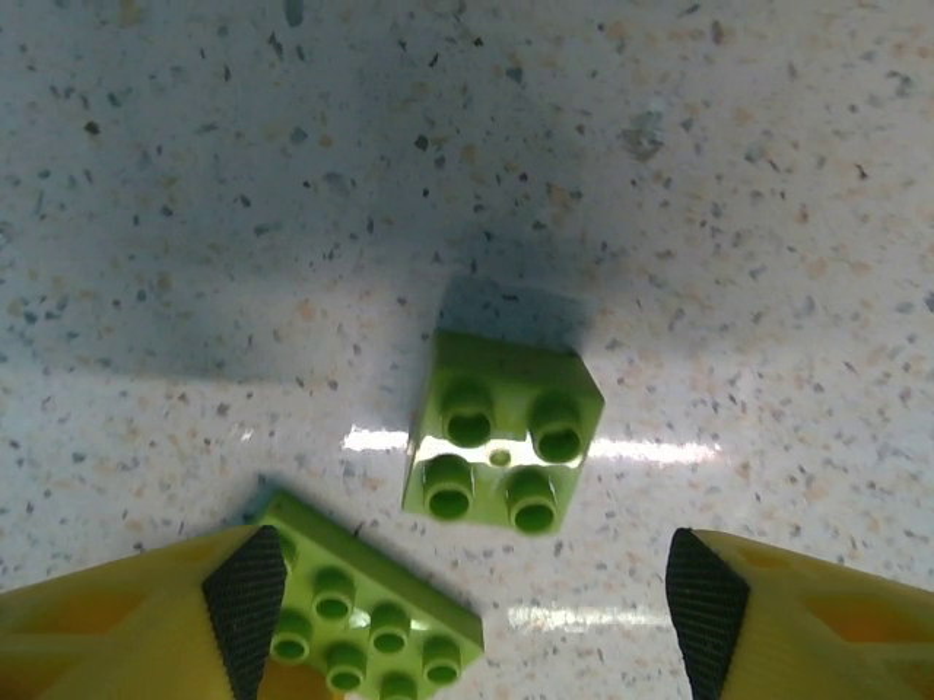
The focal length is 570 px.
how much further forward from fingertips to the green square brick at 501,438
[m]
It's 0.016 meters.

